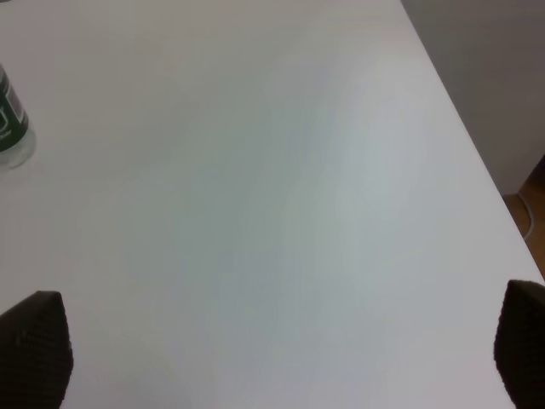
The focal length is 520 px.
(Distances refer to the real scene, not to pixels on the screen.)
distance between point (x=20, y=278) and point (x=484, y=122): 1106 mm
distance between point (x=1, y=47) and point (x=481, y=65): 900 mm
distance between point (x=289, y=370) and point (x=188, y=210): 148 mm
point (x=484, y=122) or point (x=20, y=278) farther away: Point (x=484, y=122)
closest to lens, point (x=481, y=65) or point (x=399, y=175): Point (x=399, y=175)
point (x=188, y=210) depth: 410 mm
